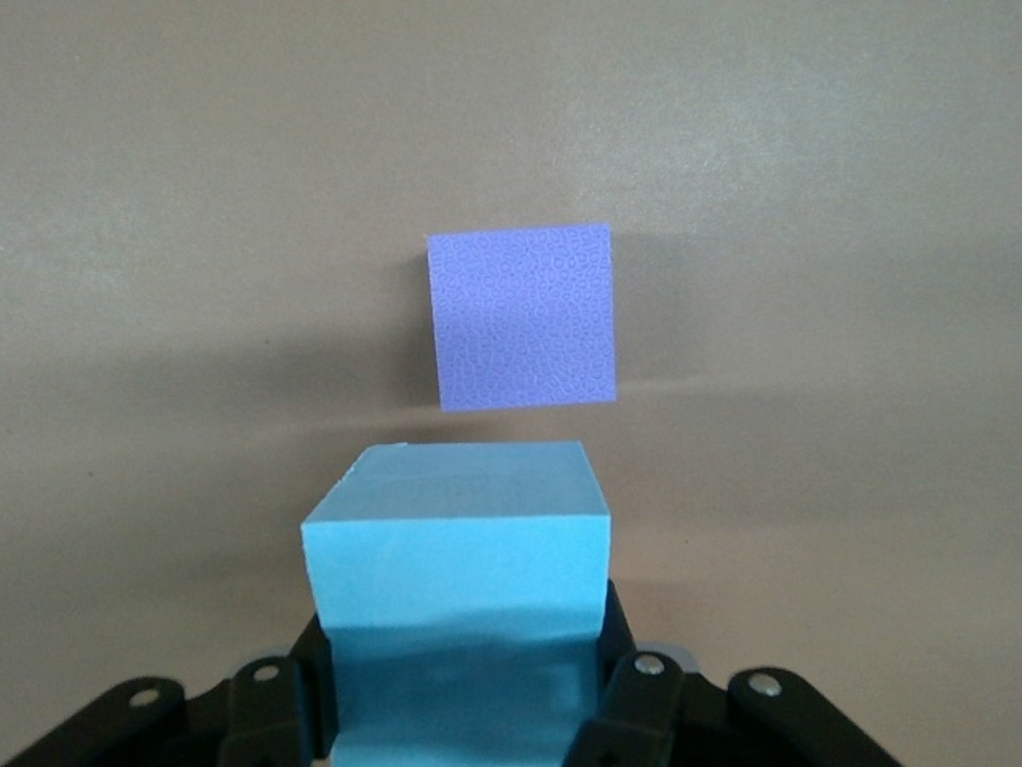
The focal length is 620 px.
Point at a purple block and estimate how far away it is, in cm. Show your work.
Location: (526, 315)
Opposite edges: (433, 323), (613, 312)
Span in pixels = √((613 - 433)² + (323 - 312)²) = 180 px
Physical span ≈ 5.9 cm
Depth = focal length · physical span / span in pixels = 620 · 5.9 / 180 = 20.3 cm
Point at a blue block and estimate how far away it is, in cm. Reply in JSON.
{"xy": [463, 601], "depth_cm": 12.3}
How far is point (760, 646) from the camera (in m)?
0.291
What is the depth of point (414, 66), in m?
0.243
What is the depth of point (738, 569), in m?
0.284
